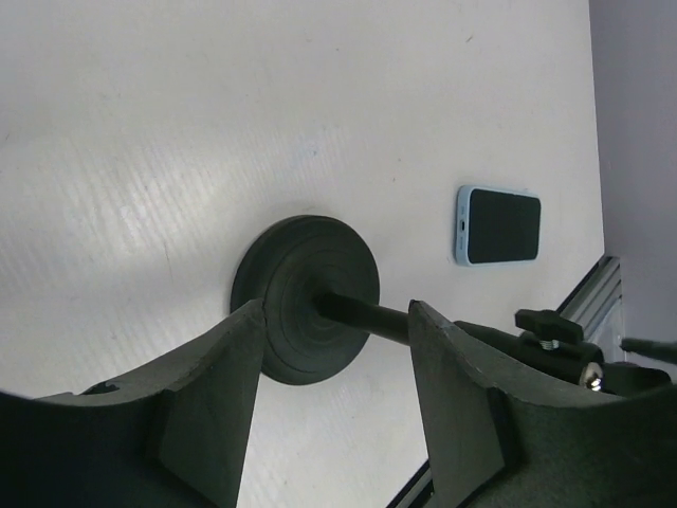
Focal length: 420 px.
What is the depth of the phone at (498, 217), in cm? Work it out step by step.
Real size ≈ 7.1 cm
Opposite edges: (495, 262), (500, 189)
Size in the image = √((500 − 495)² + (262 − 189)²) = 73 px
Depth = focal length × real size ÷ size in the image = 420 × 7.1 ÷ 73 = 40.8 cm
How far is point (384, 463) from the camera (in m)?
0.35
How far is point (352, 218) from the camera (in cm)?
29.8
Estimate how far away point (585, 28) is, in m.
0.52
